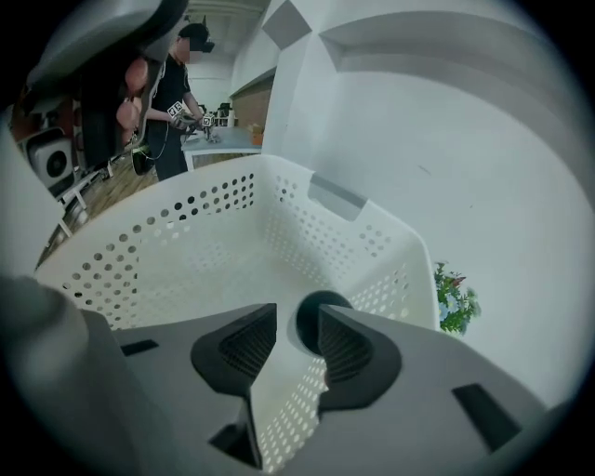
Input: What depth would a depth sensor at the camera report for the spot at (395, 323)?
(1) 6.3 cm
(2) 13.0 cm
Output: 1
Input: What depth would a depth sensor at the camera report for the spot at (238, 169)?
(1) 8.4 cm
(2) 4.1 cm
(3) 34.9 cm
(4) 17.1 cm
Output: 4
Input: What depth would a depth sensor at the camera report for the spot at (218, 243)?
(1) 30.2 cm
(2) 20.3 cm
Output: 2
